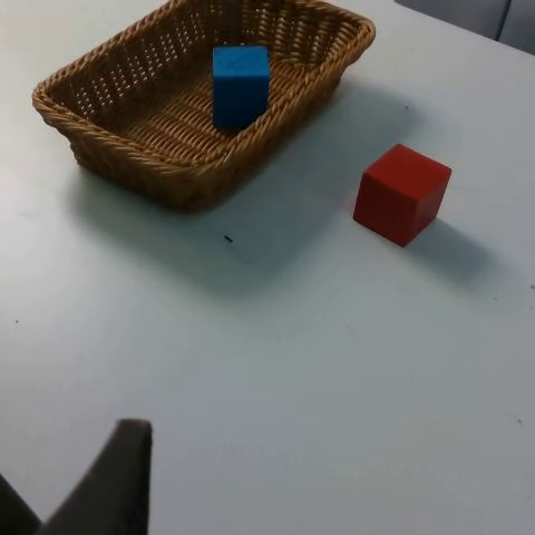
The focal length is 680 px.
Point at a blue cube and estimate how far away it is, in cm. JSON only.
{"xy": [240, 67], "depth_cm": 60.2}
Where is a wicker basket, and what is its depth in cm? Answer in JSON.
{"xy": [130, 105], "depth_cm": 65.9}
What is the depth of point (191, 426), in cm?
44.0
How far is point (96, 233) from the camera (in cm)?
56.2
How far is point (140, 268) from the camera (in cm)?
53.4
